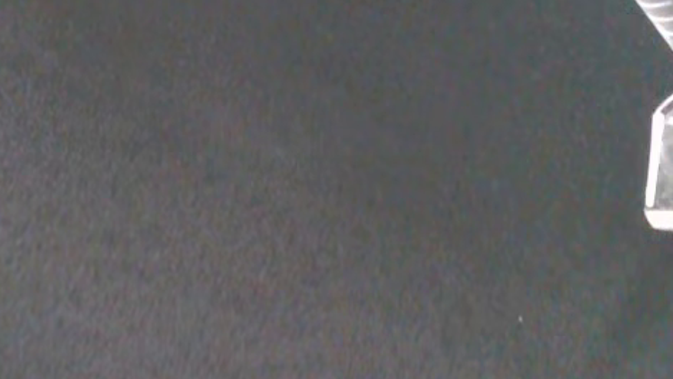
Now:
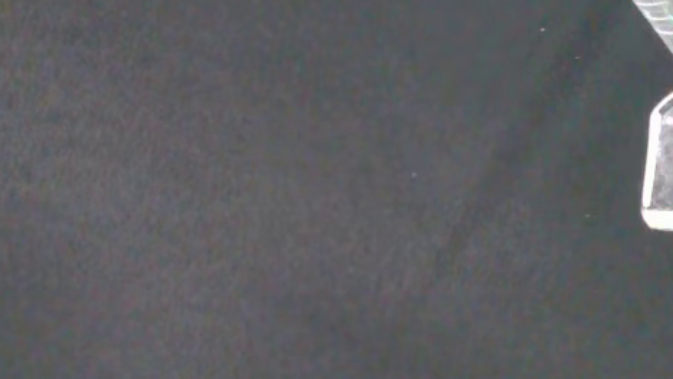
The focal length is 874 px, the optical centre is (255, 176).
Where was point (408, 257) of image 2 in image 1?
out of view
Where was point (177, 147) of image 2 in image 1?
[246, 277]
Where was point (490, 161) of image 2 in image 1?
[614, 308]
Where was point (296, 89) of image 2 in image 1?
[380, 217]
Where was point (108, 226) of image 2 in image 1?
[168, 365]
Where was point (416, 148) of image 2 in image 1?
[524, 289]
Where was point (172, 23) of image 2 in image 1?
[244, 142]
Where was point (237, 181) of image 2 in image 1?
[313, 319]
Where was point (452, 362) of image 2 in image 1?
out of view
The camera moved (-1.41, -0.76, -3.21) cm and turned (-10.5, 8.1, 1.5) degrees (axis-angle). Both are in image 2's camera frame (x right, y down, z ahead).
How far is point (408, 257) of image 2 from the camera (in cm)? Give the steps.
Match in image 1: out of view, so can't triangulate
Depth ≈ 32.8 cm
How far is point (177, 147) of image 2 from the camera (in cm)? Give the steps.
Match in image 1: (246, 277)
Lens distortion: small
With the camera's turn undone = (246, 277) rotated by (10.5, -8.1, -1.5) degrees = (122, 118)
Shift in x = 122 - 177 = -55 px
Pixels from centre = 122 - 255 = -133 px
Depth = (focal length · move right - pixels from centre · move ahead) / shift = (874 · (-1.41) - (-133) · (-3.21)) / (-55) = (-1232.34 - 426.93) / (-55) = -1659.27 / (-55) = 30.2 cm
